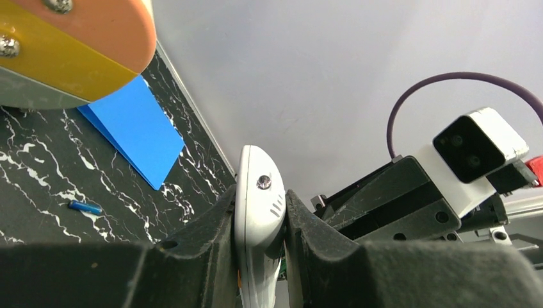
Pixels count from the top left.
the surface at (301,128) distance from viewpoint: 77.3 centimetres
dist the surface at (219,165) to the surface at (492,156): 64.4 centimetres
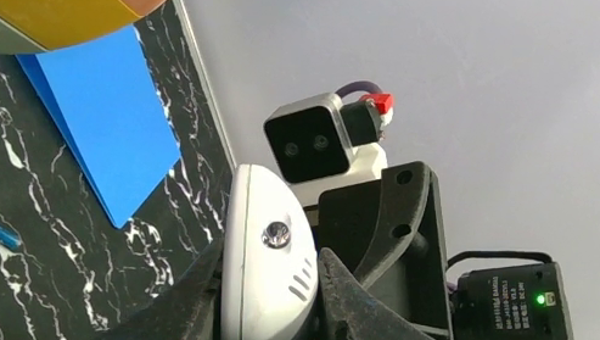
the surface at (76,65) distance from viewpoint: 49.9 centimetres
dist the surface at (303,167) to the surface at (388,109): 5.8 centimetres
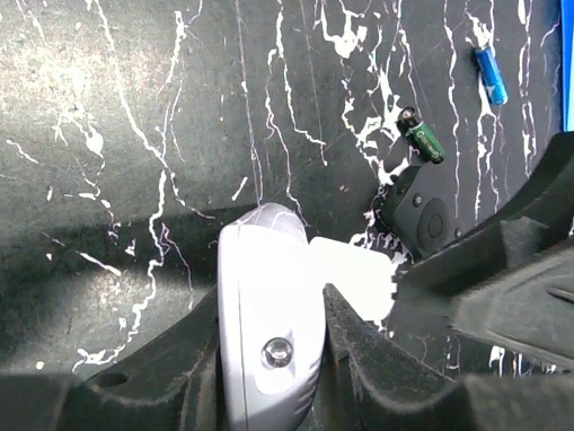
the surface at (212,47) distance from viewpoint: 20.0 centimetres
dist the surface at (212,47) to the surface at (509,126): 25.0 centimetres
